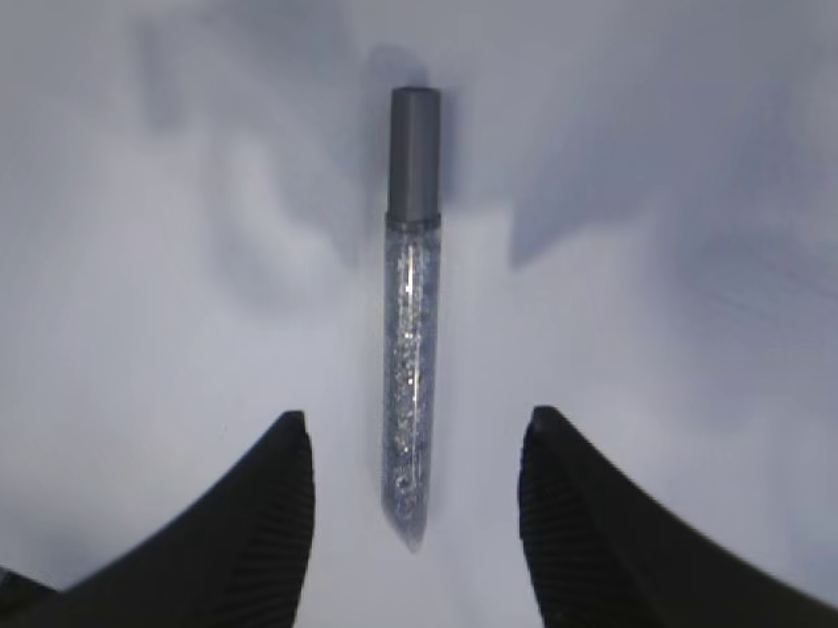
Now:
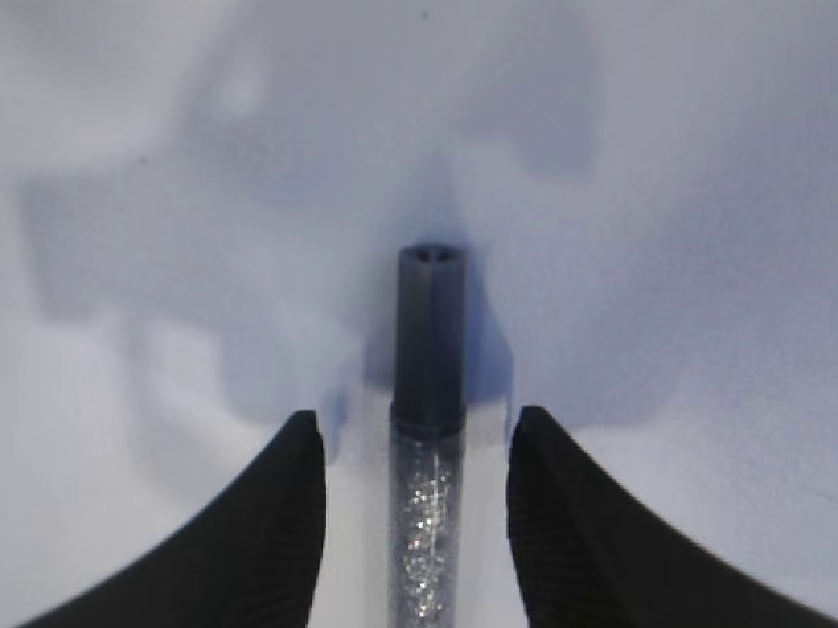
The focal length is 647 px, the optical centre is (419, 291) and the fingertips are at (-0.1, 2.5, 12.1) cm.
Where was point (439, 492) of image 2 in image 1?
[422, 274]
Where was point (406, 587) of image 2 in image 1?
[397, 353]
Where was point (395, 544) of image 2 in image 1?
[389, 320]
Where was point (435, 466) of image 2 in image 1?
[420, 254]
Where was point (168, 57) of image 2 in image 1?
out of view
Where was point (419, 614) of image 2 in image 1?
[407, 376]
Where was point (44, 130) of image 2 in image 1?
out of view
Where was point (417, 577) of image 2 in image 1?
[404, 345]
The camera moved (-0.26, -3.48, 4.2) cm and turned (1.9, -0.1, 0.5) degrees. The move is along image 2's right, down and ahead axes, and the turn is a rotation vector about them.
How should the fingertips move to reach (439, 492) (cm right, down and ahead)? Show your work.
Same point in image 1: (422, 274)
Lens distortion: small
Corrected for the turn = (422, 274) rotated by (-1.9, 0.1, -0.5) degrees = (423, 295)
Shift in y = 295 − 492 = -197 px
Pixels from centre = 295 − 291 = 4 px
Depth = (focal length × move down − pixels from centre × move ahead) / shift = (647 × (-3.48) − 4 × 4.2) / (-197) = (-2251.56 − 16.8) / (-197) = -2268.36 / (-197) = 11.5 cm
Right of the camera = (x − centre x) × depth / focal length = (439 − 419) × 11.5 / 647 = 0.4 cm
Down from the camera = (y − centre y) × depth / focal length = (492 − 291) × 11.5 / 647 = 3.6 cm
Offset = (right, down, depth) − fingertips = (0.4, 3.6, 11.5) − (-0.1, 2.5, 12.1) = (0.5, 1.1, -0.6) cm
Between the fingers? yes
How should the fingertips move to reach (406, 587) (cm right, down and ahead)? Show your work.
Same point in image 1: (397, 353)
Lens distortion: small
Corrected for the turn = (397, 353) rotated by (-1.9, 0.1, -0.5) degrees = (399, 375)
Shift in y = 375 − 587 = -212 px
Pixels from centre = 375 − 291 = 84 px
Depth = (focal length × move down − pixels from centre × move ahead) / shift = (647 × (-3.48) − 84 × 4.2) / (-212) = (-2251.56 − 352.8) / (-212) = -2604.36 / (-212) = 12.3 cm
Right of the camera = (x − centre x) × depth / focal length = (406 − 419) × 12.3 / 647 = -0.2 cm
Down from the camera = (y − centre y) × depth / focal length = (587 − 291) × 12.3 / 647 = 5.6 cm
Offset = (right, down, depth) − fingertips = (-0.2, 5.6, 12.3) − (-0.1, 2.5, 12.1) = (-0.1, 3.1, 0.2) cm
Between the fingers? no
